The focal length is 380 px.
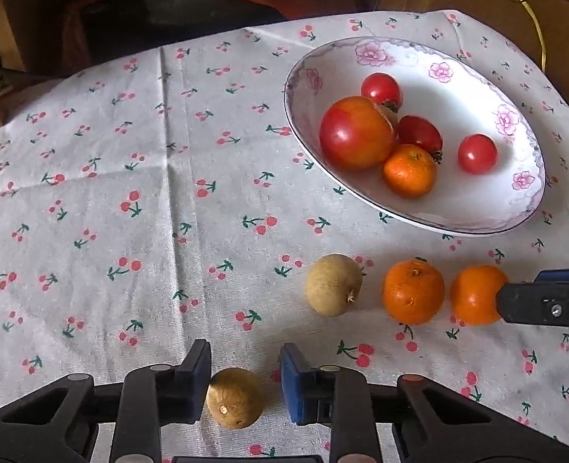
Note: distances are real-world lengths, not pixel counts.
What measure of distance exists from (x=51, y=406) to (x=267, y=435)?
4.19 inches

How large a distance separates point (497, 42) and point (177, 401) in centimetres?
42.6

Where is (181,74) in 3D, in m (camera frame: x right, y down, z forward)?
(-0.080, -0.130, 0.282)

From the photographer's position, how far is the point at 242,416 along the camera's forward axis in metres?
0.135

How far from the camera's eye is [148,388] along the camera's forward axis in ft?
0.281

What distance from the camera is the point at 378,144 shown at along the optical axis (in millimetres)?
200

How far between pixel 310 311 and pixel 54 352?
135 mm

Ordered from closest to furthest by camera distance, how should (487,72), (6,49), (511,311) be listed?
(511,311) → (6,49) → (487,72)

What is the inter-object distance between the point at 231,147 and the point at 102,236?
0.323 ft

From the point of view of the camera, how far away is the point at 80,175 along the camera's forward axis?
0.223 m

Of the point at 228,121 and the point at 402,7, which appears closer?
the point at 228,121

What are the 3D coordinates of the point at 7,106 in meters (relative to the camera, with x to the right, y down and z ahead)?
(-0.244, -0.120, 0.260)

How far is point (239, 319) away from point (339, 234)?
74 mm

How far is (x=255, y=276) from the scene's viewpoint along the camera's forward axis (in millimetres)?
195

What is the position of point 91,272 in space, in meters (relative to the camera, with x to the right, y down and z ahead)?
(-0.105, 0.021, 0.187)

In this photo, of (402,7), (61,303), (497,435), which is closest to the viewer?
(497,435)

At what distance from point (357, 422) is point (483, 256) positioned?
17.7cm

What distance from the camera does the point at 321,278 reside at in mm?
173

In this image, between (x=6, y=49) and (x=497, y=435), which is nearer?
(x=497, y=435)

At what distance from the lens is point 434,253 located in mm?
210

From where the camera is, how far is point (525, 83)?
31.5cm

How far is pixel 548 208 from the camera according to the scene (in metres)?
0.236

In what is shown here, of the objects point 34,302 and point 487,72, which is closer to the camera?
point 34,302
